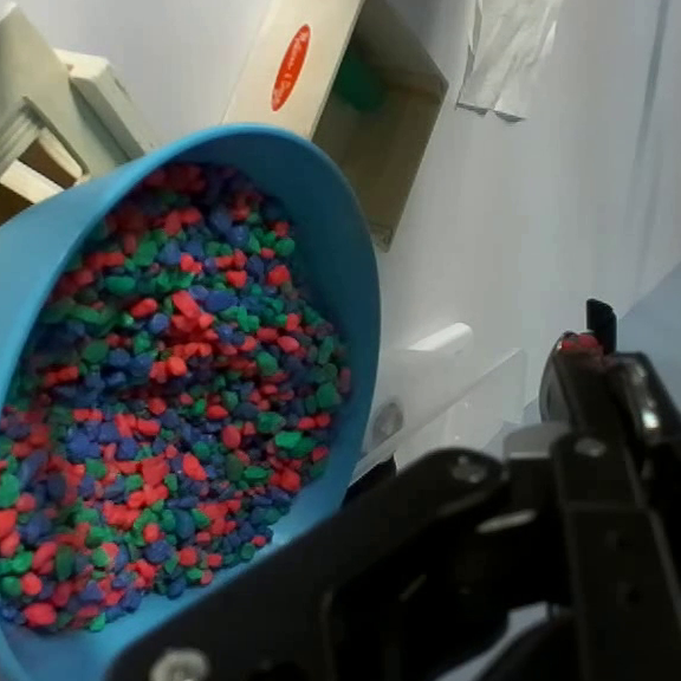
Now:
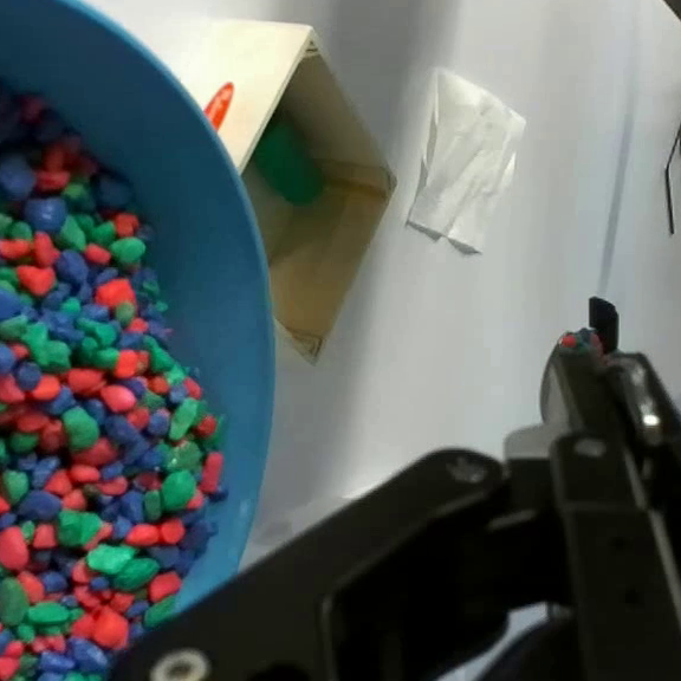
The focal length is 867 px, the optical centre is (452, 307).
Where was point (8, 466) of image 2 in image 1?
[226, 389]
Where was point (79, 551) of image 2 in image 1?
[269, 435]
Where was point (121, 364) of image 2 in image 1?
[288, 323]
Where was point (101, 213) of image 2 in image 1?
[266, 225]
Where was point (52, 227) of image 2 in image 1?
[242, 243]
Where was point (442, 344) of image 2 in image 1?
[492, 206]
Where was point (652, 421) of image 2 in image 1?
on the gripper
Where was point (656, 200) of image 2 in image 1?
out of view
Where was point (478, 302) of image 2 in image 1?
[523, 164]
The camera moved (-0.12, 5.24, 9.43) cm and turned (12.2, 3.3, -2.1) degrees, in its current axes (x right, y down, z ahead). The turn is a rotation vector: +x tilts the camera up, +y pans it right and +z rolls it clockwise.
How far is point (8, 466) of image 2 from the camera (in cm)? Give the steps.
Match in image 1: (226, 389)
Lens distortion: small
Corrected for the turn = (226, 389) rotated by (-12.2, -3.3, 2.1) degrees = (154, 575)
Parallax in x = 154 - 8 = 146 px
Pixels from centre = 154 - 452 = -298 px
Depth = (focal length · move right - pixels from centre · move ahead) / parallax = (867 · (-0.12) - (-298) · 9.43) / 146 = (-104.04 - (-2810.14)) / 146 = 2706.1 / 146 = 18.5 cm
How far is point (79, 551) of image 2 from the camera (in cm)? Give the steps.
Match in image 1: (269, 435)
Lens distortion: small
Corrected for the turn = (269, 435) rotated by (-12.2, -3.3, 2.1) degrees = (196, 628)
Parallax in x = 196 - 79 = 117 px
Pixels from centre = 196 - 452 = -256 px
Depth = (focal length · move right - pixels from centre · move ahead) / parallax = (867 · (-0.12) - (-256) · 9.43) / 117 = (-104.04 - (-2414.08)) / 117 = 2310.04 / 117 = 19.7 cm
